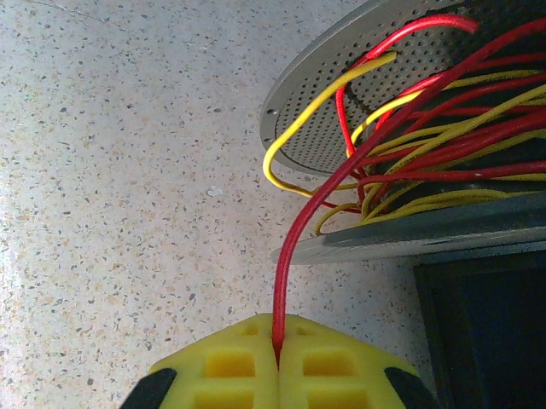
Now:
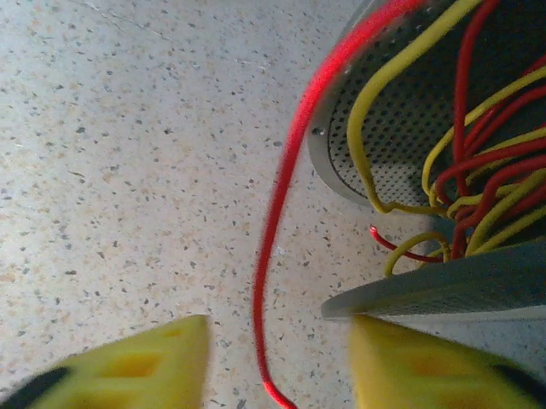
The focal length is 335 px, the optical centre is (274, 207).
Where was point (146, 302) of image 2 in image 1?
[121, 230]
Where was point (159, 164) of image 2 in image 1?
[124, 132]
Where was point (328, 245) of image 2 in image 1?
[258, 186]
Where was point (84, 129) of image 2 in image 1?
[65, 109]
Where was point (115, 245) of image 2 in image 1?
[96, 193]
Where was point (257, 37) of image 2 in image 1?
[199, 22]
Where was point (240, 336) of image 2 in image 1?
[190, 252]
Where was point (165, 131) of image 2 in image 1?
[128, 106]
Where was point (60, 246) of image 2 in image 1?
[57, 195]
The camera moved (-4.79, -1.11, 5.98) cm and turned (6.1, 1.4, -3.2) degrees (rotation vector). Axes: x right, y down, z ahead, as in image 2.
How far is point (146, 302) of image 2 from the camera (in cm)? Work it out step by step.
In image 1: (121, 230)
Lens distortion: small
With the camera's turn undone = (121, 230) rotated by (-6.1, -1.4, 3.2) degrees = (107, 258)
Shift in y = 258 − 302 = -44 px
Pixels from centre = 258 − 207 = 51 px
Depth = (focal length × move down − pixels from centre × move ahead) / shift = (335 × (-1.11) − 51 × 5.98) / (-44) = (-371.85 − 304.98) / (-44) = -676.83 / (-44) = 15.4 cm
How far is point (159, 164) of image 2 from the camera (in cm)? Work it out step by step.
In image 1: (124, 132)
Lens distortion: small
With the camera's turn undone = (124, 132) rotated by (-6.1, -1.4, 3.2) degrees = (120, 160)
Shift in x = 120 − 159 = -39 px
Pixels from centre = 120 − 274 = -154 px
Depth = (focal length × move right − pixels from centre × move ahead) / shift = (335 × (-4.79) − (-154) × 5.98) / (-39) = (-1604.65 − (-920.92)) / (-39) = -683.73 / (-39) = 17.5 cm
